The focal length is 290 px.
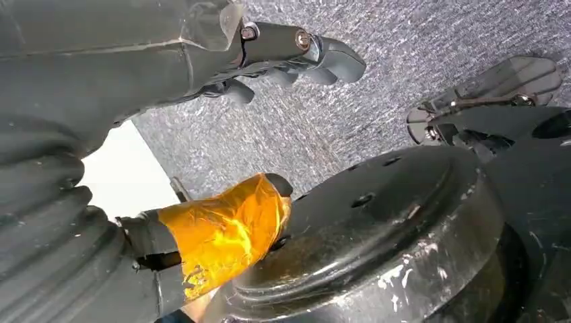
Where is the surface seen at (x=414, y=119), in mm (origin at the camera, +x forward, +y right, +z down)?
(664, 280, -109)

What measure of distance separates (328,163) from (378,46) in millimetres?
353

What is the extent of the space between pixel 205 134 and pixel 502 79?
3.088 ft

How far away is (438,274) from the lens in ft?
0.24

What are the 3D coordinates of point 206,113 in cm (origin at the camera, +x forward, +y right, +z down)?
(107.2, -31.9, -19.8)

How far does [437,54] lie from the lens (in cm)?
60.4

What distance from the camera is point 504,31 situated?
0.53m

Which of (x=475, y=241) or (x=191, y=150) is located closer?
(x=475, y=241)

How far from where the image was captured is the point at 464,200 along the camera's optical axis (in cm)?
8.3

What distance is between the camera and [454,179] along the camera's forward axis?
0.09m

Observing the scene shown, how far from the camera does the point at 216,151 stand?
113.5cm

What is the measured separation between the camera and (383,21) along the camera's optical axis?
637 mm

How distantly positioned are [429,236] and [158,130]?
4.499ft

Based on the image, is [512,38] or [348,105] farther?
[348,105]

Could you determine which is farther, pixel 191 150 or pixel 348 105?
pixel 191 150

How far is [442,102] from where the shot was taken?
2.006 feet

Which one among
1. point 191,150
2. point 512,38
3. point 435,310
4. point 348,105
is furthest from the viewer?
point 191,150

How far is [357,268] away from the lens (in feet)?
0.25

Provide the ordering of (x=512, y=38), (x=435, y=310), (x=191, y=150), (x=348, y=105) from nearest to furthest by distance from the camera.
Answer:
(x=435, y=310)
(x=512, y=38)
(x=348, y=105)
(x=191, y=150)

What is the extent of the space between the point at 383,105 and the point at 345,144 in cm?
15.4

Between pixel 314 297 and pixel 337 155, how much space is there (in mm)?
779

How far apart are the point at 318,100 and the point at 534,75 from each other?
46.4 cm

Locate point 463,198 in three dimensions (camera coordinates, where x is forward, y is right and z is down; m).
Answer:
(0.083, 0.049, 0.009)
